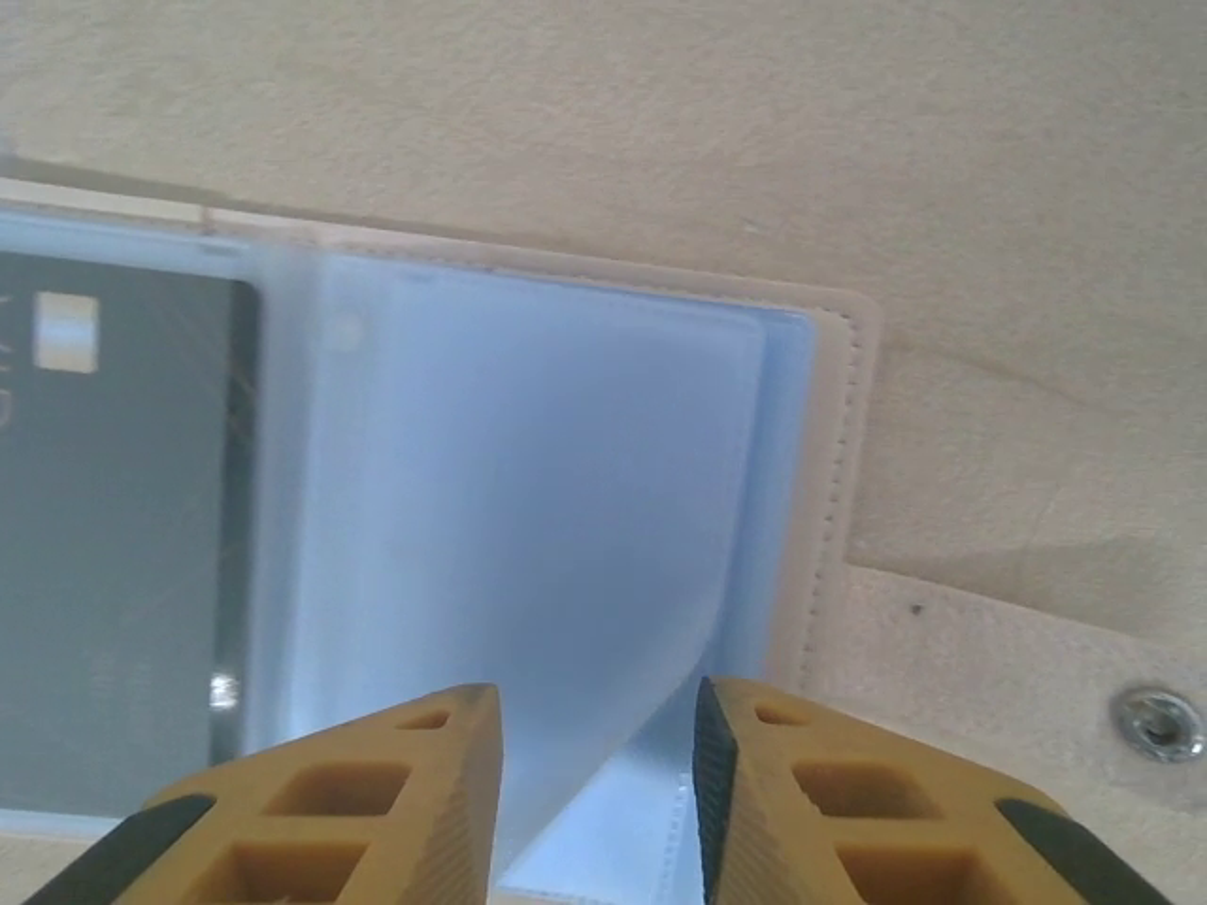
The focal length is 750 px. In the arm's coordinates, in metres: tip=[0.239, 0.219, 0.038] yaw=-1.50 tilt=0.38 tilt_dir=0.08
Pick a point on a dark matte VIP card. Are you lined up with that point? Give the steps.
Dark matte VIP card: pixel (127, 366)
Where the gripper would land: (605, 651)
Offset right in the picture: about -0.073 m
Offset up in the picture: about 0.044 m
Picture right, in the arm's axes = (cos(yaw), sin(yaw)) = (cos(-1.50), sin(-1.50)) = (0.071, -0.997)
Picture up, in the arm's axes = (-sin(yaw), cos(yaw)) = (0.997, 0.071)
Move = offset right * picture right + offset up * picture up = -0.073 * (0.071, -0.997) + 0.044 * (0.997, 0.071) = (0.039, 0.076) m
Target = tip + move = (0.239, 0.219) + (0.039, 0.076) = (0.278, 0.295) m
Distance to move = sqrt(0.039^2 + 0.076^2) = 0.085 m
Lined up (within 0.02 m)? 0.085 >= 0.02, so no
